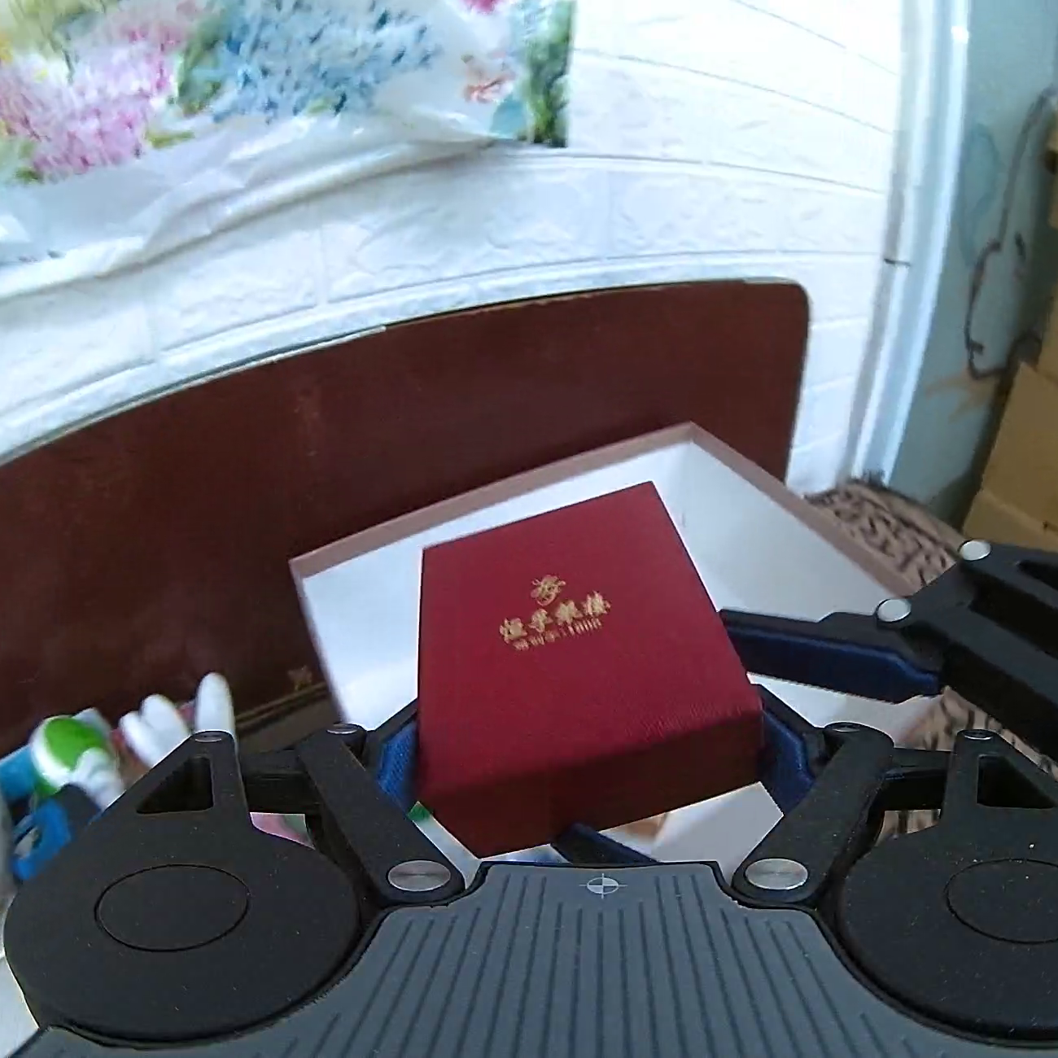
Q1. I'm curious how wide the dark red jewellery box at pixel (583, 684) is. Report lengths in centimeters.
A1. 6.5 cm.

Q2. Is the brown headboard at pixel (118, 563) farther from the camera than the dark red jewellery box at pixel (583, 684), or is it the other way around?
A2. The brown headboard.

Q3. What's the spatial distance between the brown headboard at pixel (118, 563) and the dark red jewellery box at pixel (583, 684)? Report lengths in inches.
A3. 12.0 in.

